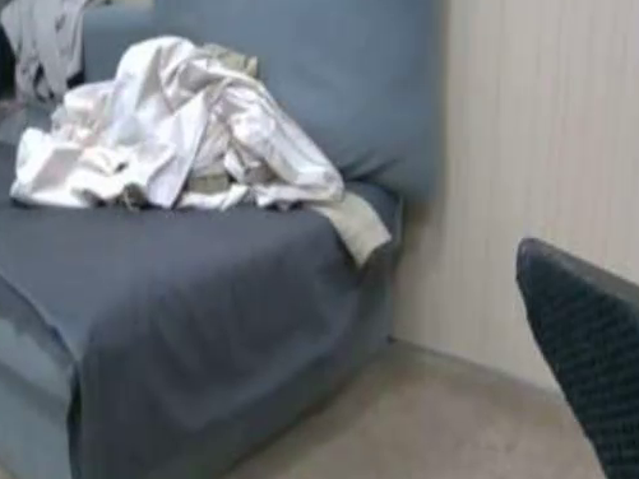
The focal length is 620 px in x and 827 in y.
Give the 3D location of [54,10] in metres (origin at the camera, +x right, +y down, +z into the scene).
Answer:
(-0.711, -0.464, 1.589)

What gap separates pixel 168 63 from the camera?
3.521 feet

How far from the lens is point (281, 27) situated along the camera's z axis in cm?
118.6

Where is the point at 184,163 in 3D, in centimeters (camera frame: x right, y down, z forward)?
(-22.9, -9.5, 102.9)

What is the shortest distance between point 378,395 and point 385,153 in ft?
1.073

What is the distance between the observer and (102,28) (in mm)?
1495

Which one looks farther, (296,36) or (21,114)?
(21,114)

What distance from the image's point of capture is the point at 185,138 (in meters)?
1.043

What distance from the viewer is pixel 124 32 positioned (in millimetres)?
1453

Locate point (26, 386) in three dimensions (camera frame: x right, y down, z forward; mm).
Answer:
(-400, 151, 790)

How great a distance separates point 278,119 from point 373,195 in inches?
7.75

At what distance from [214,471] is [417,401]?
15.88 inches

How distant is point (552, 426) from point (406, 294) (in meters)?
0.338

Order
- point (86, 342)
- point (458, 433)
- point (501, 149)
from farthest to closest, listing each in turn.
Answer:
point (501, 149) > point (458, 433) > point (86, 342)

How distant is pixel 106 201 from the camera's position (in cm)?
100.3

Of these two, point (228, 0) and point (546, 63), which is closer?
point (546, 63)

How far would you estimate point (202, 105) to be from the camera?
1.072 metres

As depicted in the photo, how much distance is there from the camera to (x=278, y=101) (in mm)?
1187

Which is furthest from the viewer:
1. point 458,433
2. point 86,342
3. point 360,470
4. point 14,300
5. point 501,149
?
point 501,149

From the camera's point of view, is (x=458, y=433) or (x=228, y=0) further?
(x=228, y=0)

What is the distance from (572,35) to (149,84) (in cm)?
69.5

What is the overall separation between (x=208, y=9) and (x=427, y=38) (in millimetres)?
435

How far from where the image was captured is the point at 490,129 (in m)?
1.179
